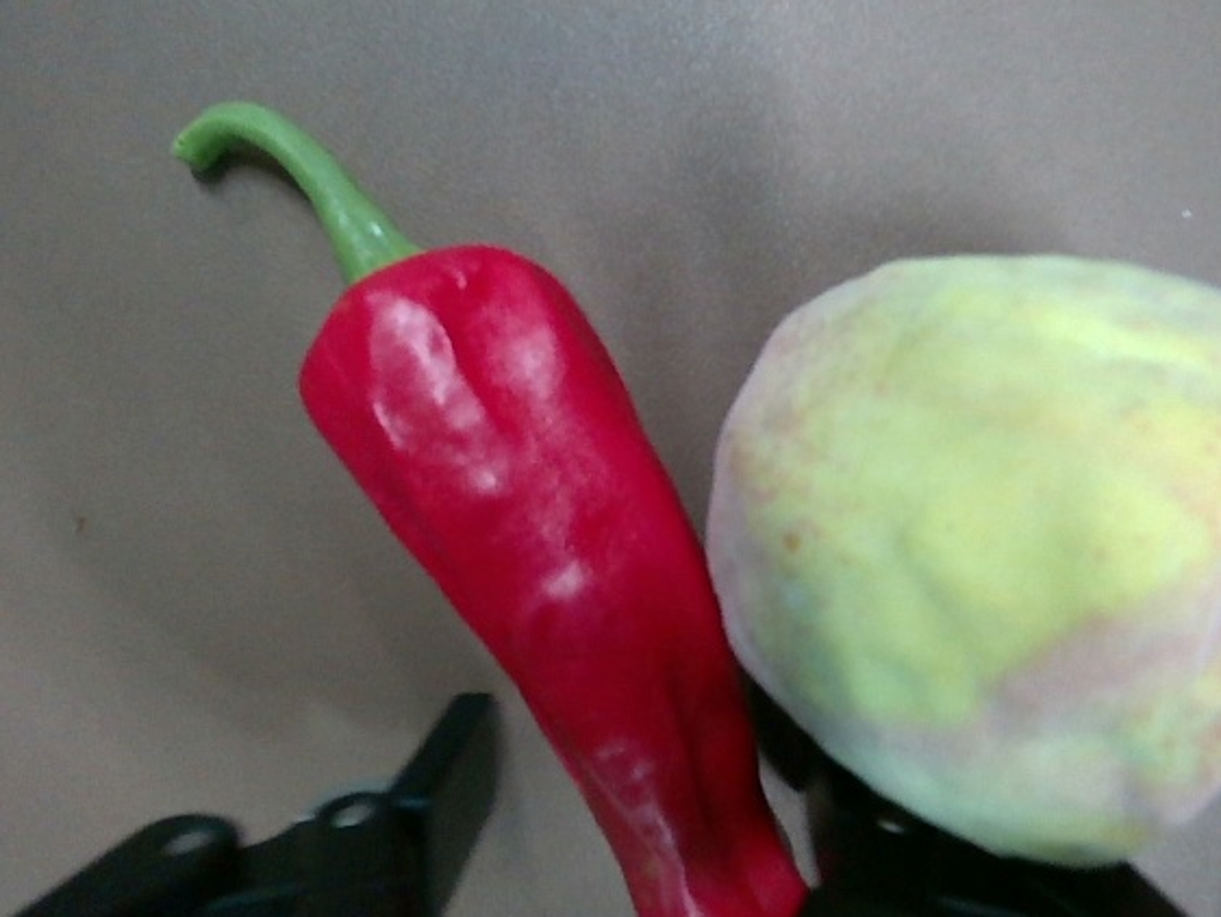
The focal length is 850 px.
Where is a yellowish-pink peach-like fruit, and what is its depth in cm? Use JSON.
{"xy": [1030, 498], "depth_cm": 7.4}
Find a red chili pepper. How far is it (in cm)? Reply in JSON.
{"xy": [461, 383], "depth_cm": 10.8}
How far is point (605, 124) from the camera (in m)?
0.137
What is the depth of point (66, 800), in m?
0.156
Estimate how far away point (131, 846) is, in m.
0.105
